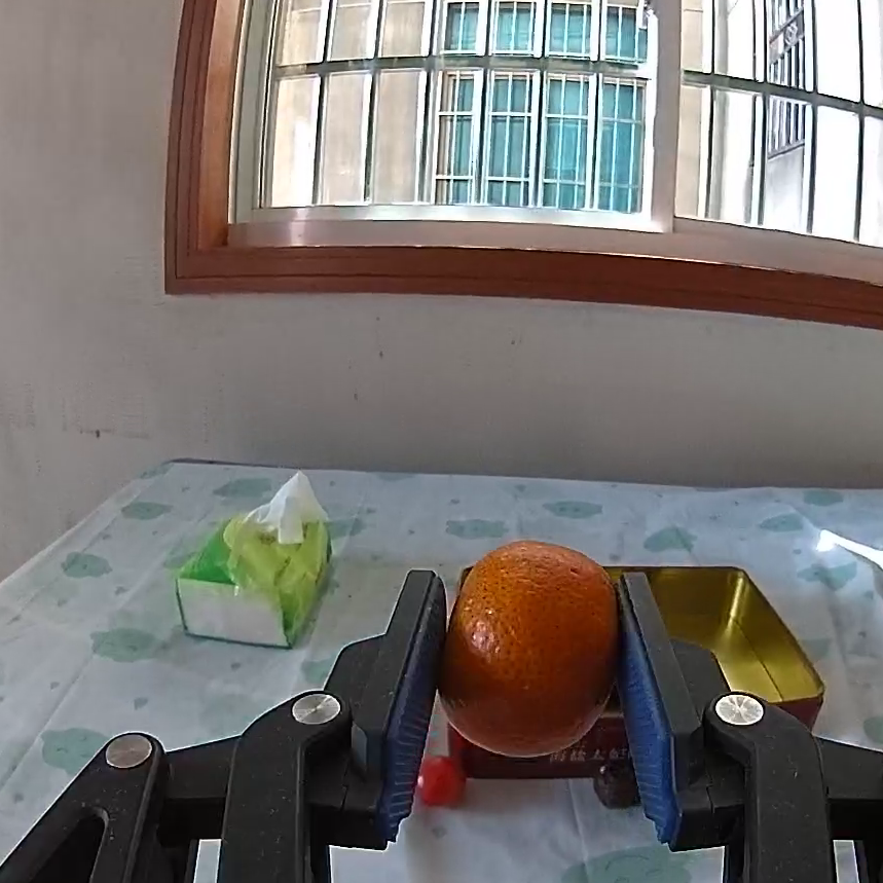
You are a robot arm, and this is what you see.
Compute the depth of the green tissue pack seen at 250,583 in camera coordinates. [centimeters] Approximately 43 cm.
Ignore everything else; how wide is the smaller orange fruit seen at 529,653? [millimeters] Approximately 29 mm.
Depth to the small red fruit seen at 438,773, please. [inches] Approximately 12 in.
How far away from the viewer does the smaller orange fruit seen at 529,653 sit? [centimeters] Approximately 10 cm.
